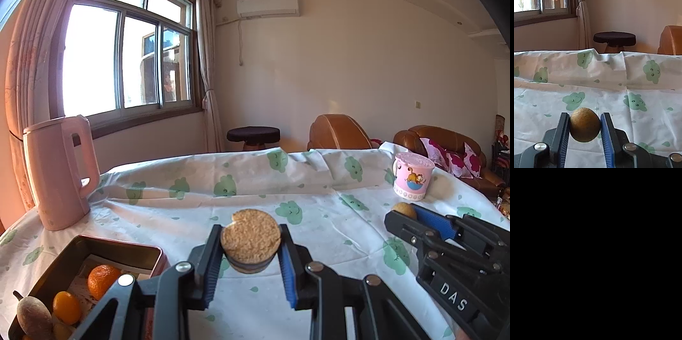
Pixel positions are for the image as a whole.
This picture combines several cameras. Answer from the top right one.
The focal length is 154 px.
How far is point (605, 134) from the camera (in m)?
0.097
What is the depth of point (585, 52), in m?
0.418
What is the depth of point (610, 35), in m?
2.054
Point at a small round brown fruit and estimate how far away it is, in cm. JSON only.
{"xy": [585, 125], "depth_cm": 10.7}
